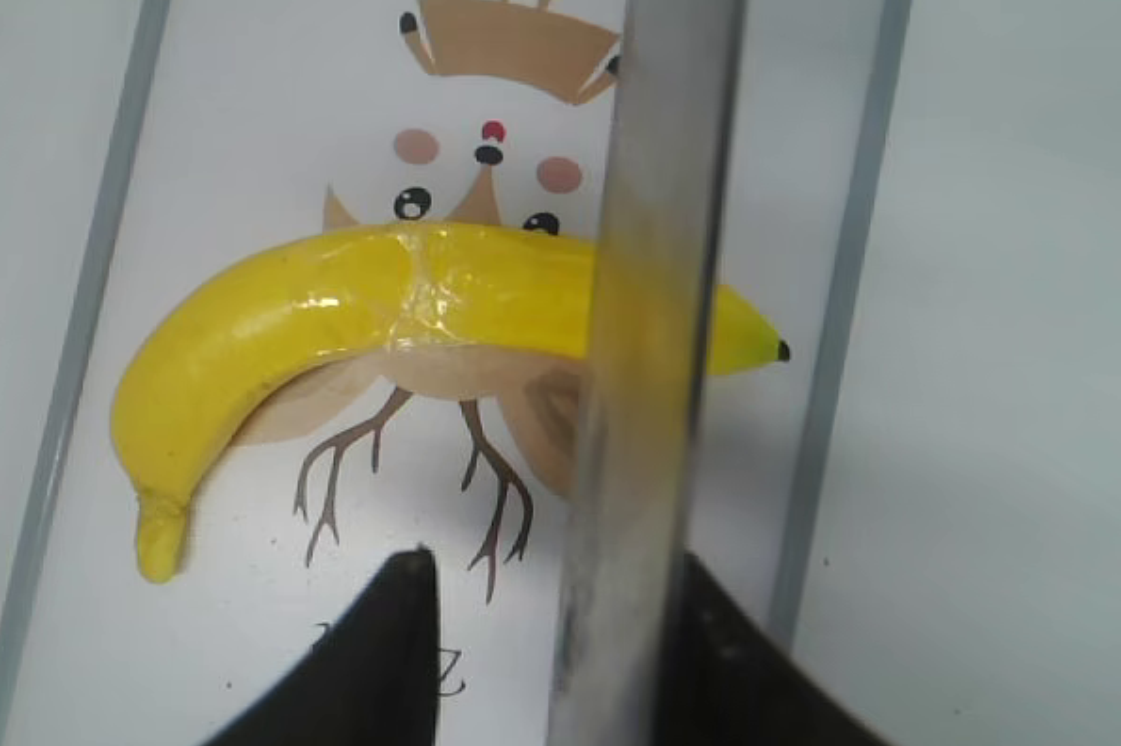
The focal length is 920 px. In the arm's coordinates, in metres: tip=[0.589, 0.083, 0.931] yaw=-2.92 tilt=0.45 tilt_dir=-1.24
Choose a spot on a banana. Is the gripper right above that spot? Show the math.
Banana: at (332, 296)
Going straight down, the gripper lands at: (557, 535)
Error right in the image: about -0.058 m
Error up in the image: about 0.063 m
Image right, in the arm's axes = (cos(yaw), sin(yaw)) = (cos(-2.92), sin(-2.92)) = (-0.976, -0.220)
Image up, in the arm's axes = (-sin(yaw), cos(yaw)) = (0.220, -0.976)
Move = error right * image right + error up * image up = -0.058 * (-0.976, -0.220) + 0.063 * (0.220, -0.976) = (0.070, -0.049) m
Target = tip + move = (0.589, 0.083) + (0.070, -0.049) = (0.659, 0.034) m
Length of the move = sqrt(0.070^2 + (-0.049)^2) = 0.085 m
Lined up (within 0.02 m)? 0.085 >= 0.02, so no
